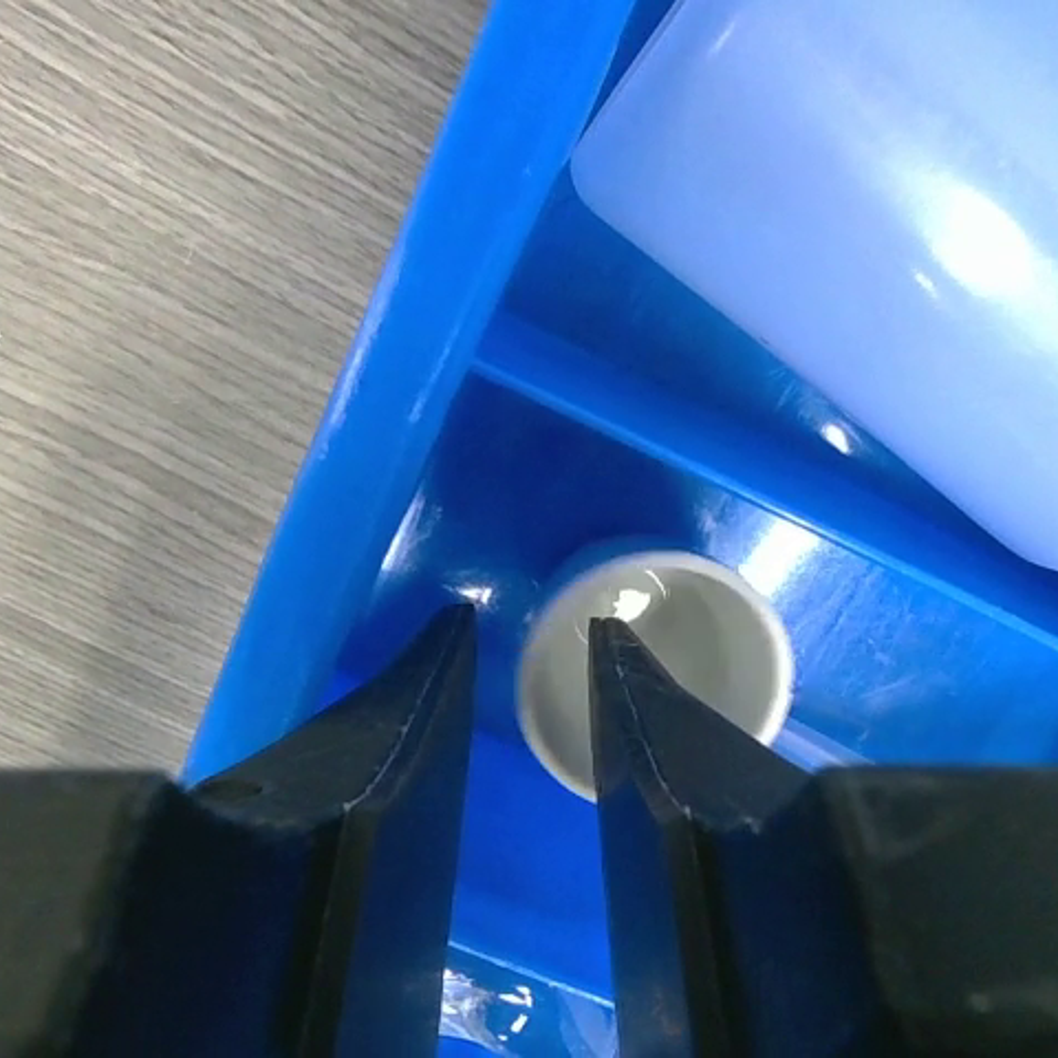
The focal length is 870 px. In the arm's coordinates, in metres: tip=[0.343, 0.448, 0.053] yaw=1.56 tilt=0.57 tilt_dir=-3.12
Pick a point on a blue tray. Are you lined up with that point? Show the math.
Blue tray: at (532, 461)
Spot straight below the gripper: (527, 631)
Gap right in the picture: about 0.000 m
Gap up in the picture: about 0.025 m
Picture right, in the arm's axes = (cos(yaw), sin(yaw)) = (cos(1.56), sin(1.56)) = (0.011, 1.000)
Picture up, in the arm's axes = (-sin(yaw), cos(yaw)) = (-1.000, 0.011)
Move = gap right * picture right + gap up * picture up = 0.000 * (0.011, 1.000) + 0.025 * (-1.000, 0.011) = (-0.025, 0.000) m
Target = tip + move = (0.343, 0.448) + (-0.025, 0.000) = (0.318, 0.448) m
Length of the move = sqrt((-0.025)^2 + 0.000^2) = 0.025 m
Lined up (within 0.02 m)? 0.025 >= 0.02, so no
